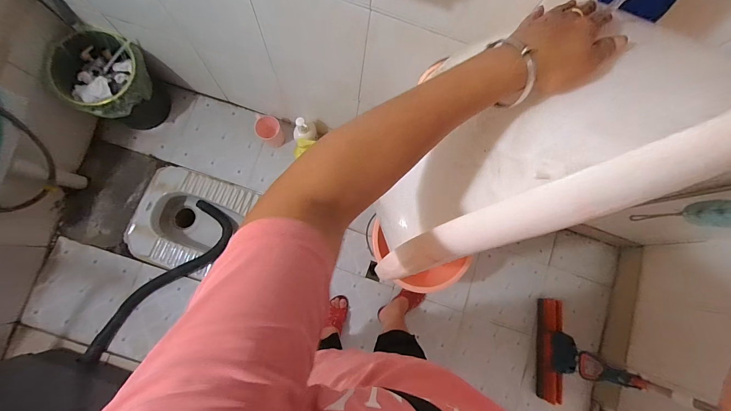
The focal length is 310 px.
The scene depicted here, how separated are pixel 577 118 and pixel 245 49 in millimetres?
870

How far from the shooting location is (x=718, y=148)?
0.148 m

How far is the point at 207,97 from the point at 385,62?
811mm

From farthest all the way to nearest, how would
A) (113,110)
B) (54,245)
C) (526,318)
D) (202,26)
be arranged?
(526,318)
(54,245)
(113,110)
(202,26)

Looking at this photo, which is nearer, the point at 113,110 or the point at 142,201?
the point at 113,110

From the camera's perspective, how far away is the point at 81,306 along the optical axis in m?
1.091

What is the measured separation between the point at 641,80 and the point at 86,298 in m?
1.555

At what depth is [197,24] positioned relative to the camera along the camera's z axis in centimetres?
81.8

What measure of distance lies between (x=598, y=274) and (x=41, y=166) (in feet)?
6.583

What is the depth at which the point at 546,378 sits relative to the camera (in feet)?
3.849

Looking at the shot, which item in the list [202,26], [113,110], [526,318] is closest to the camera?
[202,26]

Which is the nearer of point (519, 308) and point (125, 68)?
point (125, 68)

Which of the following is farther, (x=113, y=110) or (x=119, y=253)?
(x=119, y=253)

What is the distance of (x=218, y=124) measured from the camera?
1.165 metres

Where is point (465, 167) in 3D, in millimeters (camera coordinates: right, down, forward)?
(105, -39, 323)

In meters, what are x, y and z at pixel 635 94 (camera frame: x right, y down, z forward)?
(0.231, -0.095, 0.264)

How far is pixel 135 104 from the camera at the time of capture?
3.083 ft

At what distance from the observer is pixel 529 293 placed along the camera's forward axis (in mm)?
1294

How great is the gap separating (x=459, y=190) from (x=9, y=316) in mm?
1469

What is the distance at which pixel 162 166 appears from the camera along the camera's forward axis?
1134mm

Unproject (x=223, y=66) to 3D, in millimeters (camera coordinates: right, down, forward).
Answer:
(-445, -435, 964)

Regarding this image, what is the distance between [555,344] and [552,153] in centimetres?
122.4

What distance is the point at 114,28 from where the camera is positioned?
0.887m
